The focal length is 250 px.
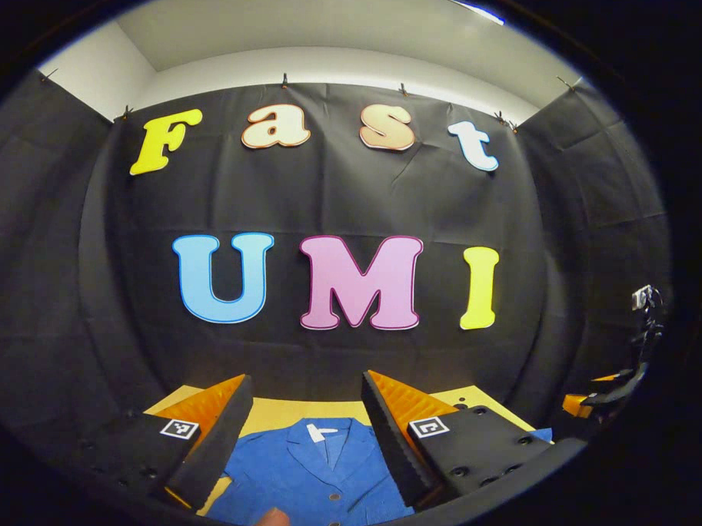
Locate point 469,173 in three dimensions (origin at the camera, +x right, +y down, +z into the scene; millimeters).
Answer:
(444, -365, 768)

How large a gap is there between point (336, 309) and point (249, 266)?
0.303m

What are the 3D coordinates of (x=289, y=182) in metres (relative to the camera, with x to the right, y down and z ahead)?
(-0.184, -0.292, 0.720)

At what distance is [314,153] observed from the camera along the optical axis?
0.731 m

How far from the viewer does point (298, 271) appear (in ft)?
2.337

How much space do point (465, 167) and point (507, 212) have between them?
0.239 m

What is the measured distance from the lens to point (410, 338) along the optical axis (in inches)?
29.21

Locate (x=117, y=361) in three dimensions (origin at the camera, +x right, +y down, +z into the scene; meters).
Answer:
(-0.932, 0.463, 0.580)

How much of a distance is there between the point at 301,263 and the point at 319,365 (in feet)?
1.218

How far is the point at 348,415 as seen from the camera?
2.067 feet

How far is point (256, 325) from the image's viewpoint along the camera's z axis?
0.696 meters

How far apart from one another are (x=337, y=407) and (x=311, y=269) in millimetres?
522

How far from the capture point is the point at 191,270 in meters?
0.674

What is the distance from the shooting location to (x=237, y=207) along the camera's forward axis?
27.56 inches

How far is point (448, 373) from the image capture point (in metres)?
0.735

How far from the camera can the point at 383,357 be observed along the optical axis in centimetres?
73.5

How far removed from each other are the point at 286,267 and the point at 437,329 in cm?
53.0

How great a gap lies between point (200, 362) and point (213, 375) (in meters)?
0.071
